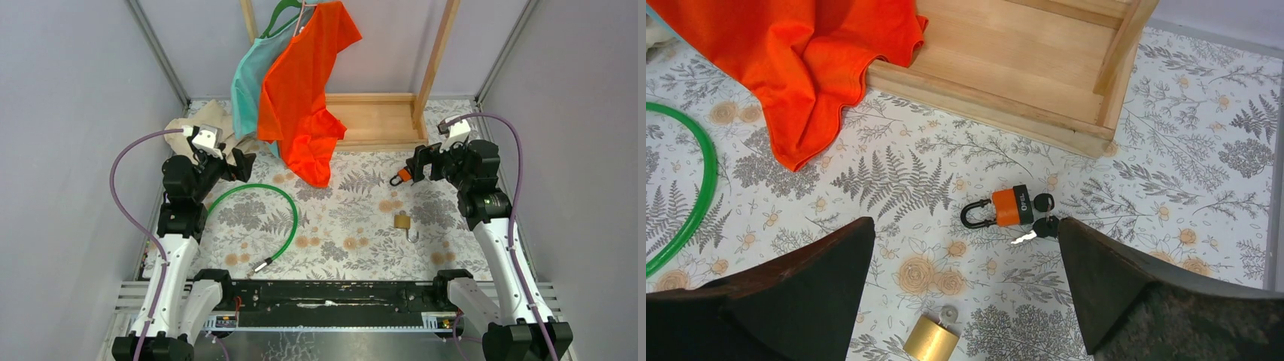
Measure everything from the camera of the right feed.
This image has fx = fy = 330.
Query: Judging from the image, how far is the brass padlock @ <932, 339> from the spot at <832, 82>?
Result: 357 millimetres.
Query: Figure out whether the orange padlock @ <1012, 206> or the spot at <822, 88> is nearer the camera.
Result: The orange padlock @ <1012, 206>.
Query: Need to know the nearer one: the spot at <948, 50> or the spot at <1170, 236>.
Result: The spot at <1170, 236>.
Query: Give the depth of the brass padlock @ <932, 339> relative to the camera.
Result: 333 millimetres.
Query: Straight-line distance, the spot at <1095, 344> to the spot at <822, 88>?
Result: 466 millimetres.
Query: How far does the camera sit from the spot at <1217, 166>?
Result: 411 millimetres.
